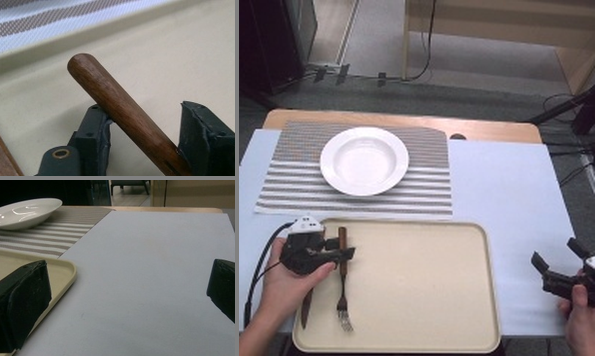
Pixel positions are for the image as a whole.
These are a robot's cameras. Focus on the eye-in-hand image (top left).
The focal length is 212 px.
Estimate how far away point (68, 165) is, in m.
0.064
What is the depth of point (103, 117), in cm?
8.7
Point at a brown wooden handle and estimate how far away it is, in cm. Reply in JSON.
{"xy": [122, 107], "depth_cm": 8.8}
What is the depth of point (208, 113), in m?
0.085
